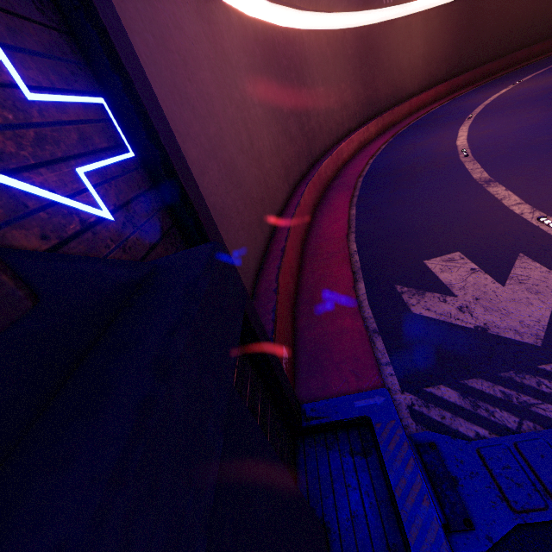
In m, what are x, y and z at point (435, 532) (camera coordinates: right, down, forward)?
(1.72, 2.75, 2.96)

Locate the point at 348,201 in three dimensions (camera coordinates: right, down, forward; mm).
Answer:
(3351, -3472, 12844)

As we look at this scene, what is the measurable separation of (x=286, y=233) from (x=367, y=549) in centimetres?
711

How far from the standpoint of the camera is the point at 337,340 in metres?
6.05

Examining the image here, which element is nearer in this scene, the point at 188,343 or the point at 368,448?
the point at 188,343

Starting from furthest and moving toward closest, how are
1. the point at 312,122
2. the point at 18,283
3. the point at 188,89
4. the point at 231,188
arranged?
the point at 312,122
the point at 231,188
the point at 188,89
the point at 18,283

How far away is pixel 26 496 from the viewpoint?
58cm

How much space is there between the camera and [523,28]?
3011 centimetres

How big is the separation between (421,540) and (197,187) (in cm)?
440

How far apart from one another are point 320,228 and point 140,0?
832 cm

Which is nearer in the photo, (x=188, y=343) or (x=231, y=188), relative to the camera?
(x=188, y=343)

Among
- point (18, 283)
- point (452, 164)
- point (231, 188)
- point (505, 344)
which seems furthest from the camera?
point (452, 164)

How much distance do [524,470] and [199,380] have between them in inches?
181

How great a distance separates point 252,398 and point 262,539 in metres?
1.51

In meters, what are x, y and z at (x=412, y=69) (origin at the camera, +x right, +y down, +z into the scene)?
(13.03, -19.68, 26.30)

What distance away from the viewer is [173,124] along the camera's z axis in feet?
14.5

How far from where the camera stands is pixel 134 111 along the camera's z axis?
2.16 metres

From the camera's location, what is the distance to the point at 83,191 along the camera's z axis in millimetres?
1606

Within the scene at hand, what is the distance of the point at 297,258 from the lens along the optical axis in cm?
916

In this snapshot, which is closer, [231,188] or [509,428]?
[509,428]

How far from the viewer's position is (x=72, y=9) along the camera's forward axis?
1.86 m

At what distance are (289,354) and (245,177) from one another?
189 inches

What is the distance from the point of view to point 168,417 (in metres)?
0.80
